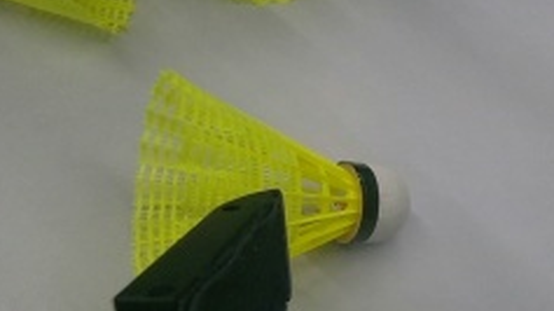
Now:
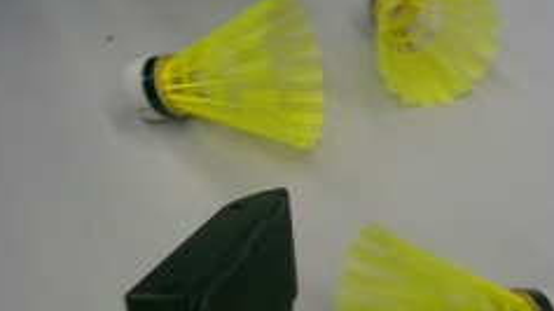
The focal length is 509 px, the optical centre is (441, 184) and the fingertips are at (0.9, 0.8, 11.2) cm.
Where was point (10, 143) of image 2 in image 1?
out of view
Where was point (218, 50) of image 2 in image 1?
out of view
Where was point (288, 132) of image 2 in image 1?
[87, 15]
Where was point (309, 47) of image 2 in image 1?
out of view
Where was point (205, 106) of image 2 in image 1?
out of view
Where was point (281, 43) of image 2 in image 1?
out of view
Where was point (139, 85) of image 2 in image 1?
out of view
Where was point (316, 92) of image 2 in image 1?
out of view
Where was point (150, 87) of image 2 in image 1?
out of view
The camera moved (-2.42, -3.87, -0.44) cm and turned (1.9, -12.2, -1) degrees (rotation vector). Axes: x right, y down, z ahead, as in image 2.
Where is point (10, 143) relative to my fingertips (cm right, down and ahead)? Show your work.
In image 1: out of view, so can't triangulate
Depth by eye ≈ 20.6 cm
Right of the camera ≈ -17.7 cm
Down from the camera ≈ -1.7 cm
Offset = (right, down, depth) − fingertips = (-17.7, -1.7, 20.6) − (0.9, 0.8, 11.2) = (-18.6, -2.5, 9.4) cm
Between the fingers? no
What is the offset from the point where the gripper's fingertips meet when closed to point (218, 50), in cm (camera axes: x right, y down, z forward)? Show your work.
In image 1: out of view, so can't triangulate
Depth by eye ≈ 19.7 cm
Right of the camera = (x − centre x) × depth ÷ focal length = (218 − 441) × 19.7 ÷ 509 = -8.6 cm
Down from the camera = (y − centre y) × depth ÷ focal length = (50 − 184) × 19.7 ÷ 509 = -5.2 cm
Offset = (right, down, depth) − fingertips = (-8.6, -5.2, 19.7) − (0.9, 0.8, 11.2) = (-9.5, -6.0, 8.5) cm
Between the fingers? no
